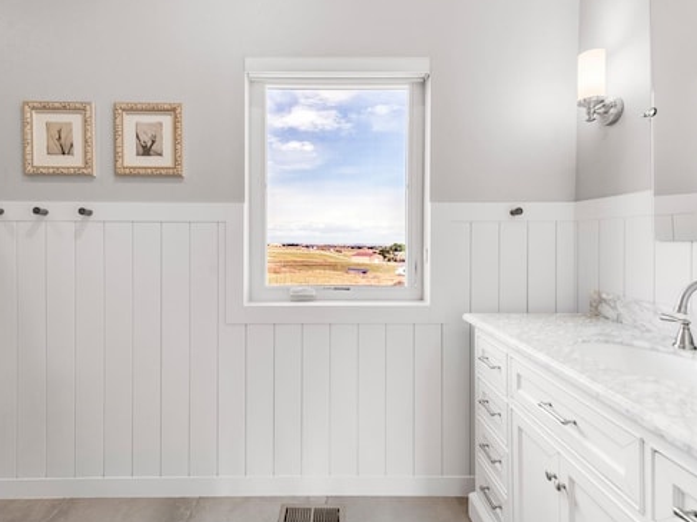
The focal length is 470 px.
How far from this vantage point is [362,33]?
2.15 m

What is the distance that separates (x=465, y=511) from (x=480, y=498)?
0.17 metres

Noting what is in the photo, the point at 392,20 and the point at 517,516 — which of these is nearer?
the point at 517,516

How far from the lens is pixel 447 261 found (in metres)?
2.20

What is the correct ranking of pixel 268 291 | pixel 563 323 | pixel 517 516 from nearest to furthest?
pixel 517 516
pixel 563 323
pixel 268 291

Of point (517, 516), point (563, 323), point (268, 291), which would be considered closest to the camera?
point (517, 516)

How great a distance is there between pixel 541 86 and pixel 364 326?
137 centimetres

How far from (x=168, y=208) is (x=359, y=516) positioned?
1592 mm

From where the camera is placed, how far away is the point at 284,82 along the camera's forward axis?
2.21m

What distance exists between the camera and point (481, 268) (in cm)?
221

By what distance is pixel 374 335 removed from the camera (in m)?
2.18

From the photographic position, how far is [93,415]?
2095 millimetres

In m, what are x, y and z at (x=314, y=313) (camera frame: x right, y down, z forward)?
(-0.16, 0.24, 2.16)

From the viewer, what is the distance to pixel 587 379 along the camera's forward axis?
116 cm

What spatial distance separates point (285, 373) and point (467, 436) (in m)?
0.89

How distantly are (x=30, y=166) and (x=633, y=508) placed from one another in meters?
2.46

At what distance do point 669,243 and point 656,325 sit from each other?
293 mm

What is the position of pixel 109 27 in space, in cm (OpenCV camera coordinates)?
(-108, -105, 206)

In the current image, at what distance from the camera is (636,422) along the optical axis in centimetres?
102

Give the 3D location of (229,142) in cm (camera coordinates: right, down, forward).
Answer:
(-54, -54, 212)

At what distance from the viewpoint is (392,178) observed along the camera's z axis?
2.29 m

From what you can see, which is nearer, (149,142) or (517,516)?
(517,516)

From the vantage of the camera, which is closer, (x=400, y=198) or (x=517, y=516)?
(x=517, y=516)
